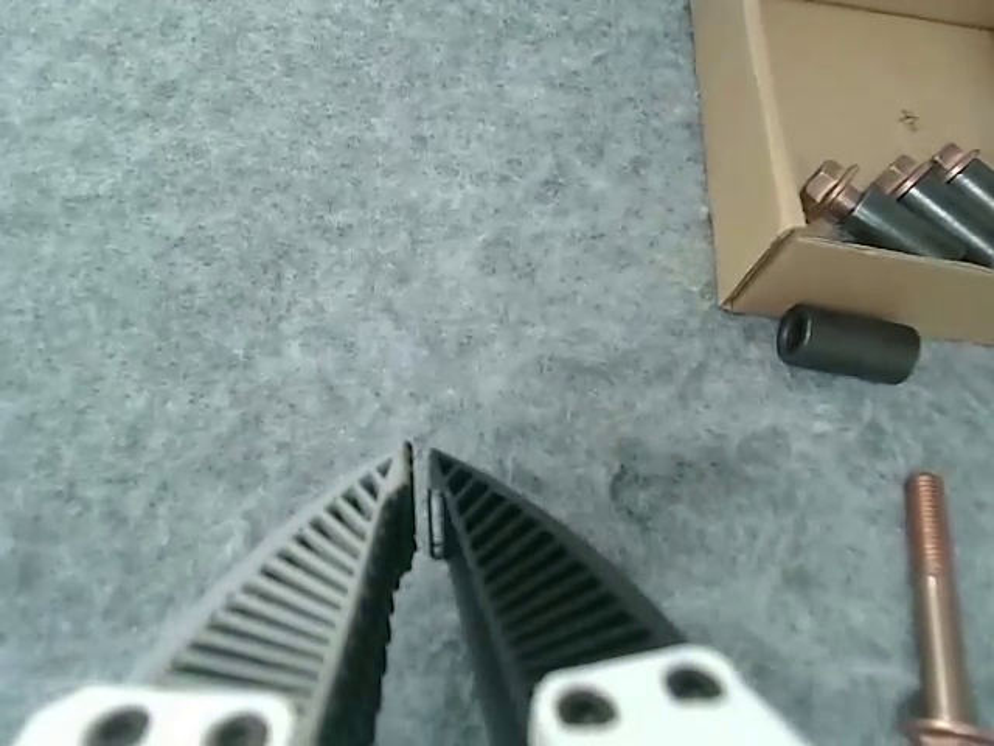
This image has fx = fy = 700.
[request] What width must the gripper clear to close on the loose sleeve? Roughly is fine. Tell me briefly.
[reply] The width of the loose sleeve is 17 mm.
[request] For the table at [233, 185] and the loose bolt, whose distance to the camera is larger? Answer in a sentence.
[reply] Of the pair the table and the loose bolt, the one farther out is the table.
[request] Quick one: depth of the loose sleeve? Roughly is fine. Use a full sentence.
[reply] The distance between the camera and the loose sleeve comes out to 191 mm.
